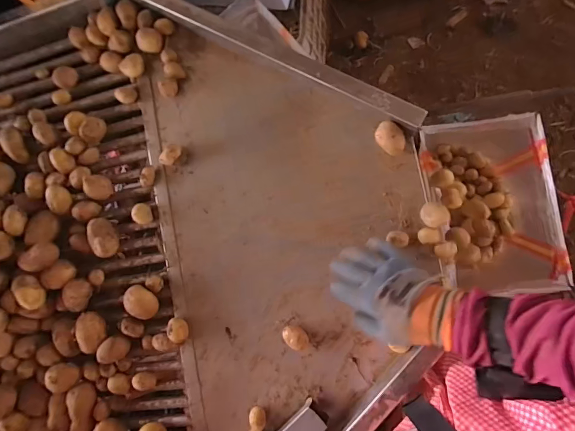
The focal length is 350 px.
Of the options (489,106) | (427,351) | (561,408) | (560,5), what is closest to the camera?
(561,408)

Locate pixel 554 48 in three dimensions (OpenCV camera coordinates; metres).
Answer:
(0.798, -0.499, 1.041)

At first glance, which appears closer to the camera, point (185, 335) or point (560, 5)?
point (185, 335)

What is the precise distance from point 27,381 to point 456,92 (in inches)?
51.97

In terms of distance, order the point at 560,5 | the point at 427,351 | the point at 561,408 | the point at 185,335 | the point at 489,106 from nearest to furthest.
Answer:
the point at 561,408, the point at 427,351, the point at 489,106, the point at 185,335, the point at 560,5

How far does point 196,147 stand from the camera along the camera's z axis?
0.60 metres

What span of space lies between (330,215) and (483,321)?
261mm

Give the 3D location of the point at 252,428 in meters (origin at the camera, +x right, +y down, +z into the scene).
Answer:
(-0.054, 0.333, 0.557)

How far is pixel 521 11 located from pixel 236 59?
1.00 meters

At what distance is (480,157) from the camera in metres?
0.84

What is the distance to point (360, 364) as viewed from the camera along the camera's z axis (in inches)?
21.20

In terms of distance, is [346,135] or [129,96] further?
[129,96]

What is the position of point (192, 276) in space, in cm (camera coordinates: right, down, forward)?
(-16.4, 10.4, 60.9)

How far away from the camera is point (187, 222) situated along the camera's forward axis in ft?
2.01

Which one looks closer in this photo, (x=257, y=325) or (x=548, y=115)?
(x=257, y=325)

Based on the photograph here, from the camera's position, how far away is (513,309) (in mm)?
351

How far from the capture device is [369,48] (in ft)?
3.88

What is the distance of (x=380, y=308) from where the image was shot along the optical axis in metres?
0.42

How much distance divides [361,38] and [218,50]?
0.78 m

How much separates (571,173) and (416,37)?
63.2cm

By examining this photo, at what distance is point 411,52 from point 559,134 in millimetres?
511

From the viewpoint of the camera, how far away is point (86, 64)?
63.1cm

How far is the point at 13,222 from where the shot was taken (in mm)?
620
